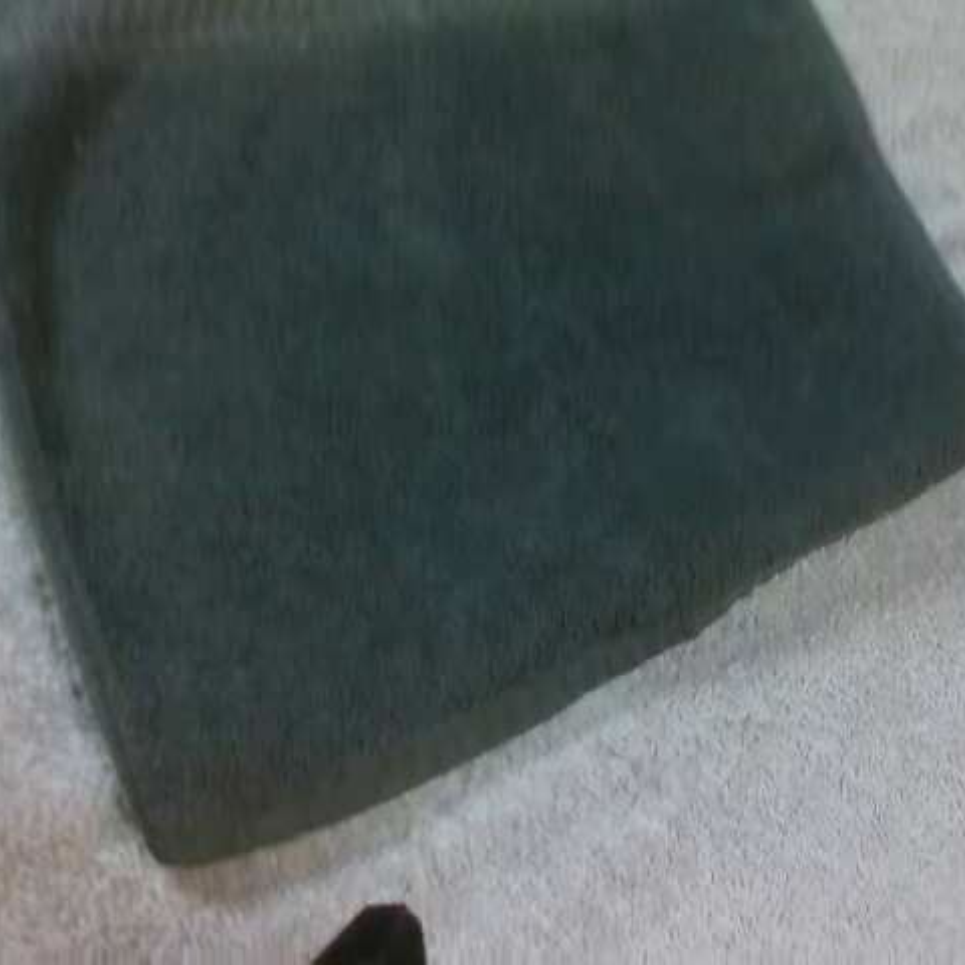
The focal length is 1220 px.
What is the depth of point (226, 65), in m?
0.338
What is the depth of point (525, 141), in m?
0.363
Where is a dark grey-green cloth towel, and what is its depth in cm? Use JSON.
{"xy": [445, 350], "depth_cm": 34.0}
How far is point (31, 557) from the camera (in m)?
0.294
